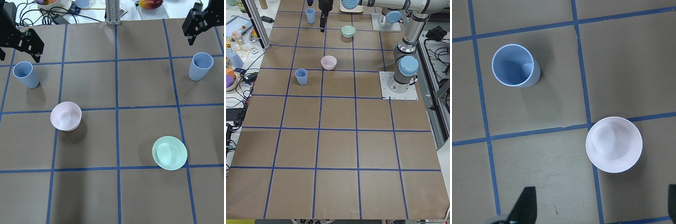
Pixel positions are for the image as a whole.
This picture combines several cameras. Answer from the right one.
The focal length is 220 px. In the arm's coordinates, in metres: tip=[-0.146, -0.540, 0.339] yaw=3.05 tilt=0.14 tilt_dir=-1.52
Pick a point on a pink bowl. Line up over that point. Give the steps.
Pink bowl: at (614, 145)
Spot straight below the gripper: (593, 141)
Gap right in the picture ≈ 0.047 m
Gap up in the picture ≈ -0.011 m
Picture right, in the arm's axes = (cos(yaw), sin(yaw)) = (cos(3.05), sin(3.05)) = (-0.996, 0.091)
Picture up, in the arm's axes = (-sin(yaw), cos(yaw)) = (-0.091, -0.996)
Move = gap right * picture right + gap up * picture up = 0.047 * (-0.996, 0.091) + (-0.011) * (-0.091, -0.996) = (-0.046, 0.015) m
New position = tip + move = (-0.146, -0.540) + (-0.046, 0.015) = (-0.192, -0.525) m
Distance to move = sqrt((-0.046)^2 + 0.015^2) = 0.048 m
Lined up before the move (within 0.02 m)? 0.048 >= 0.02, so no
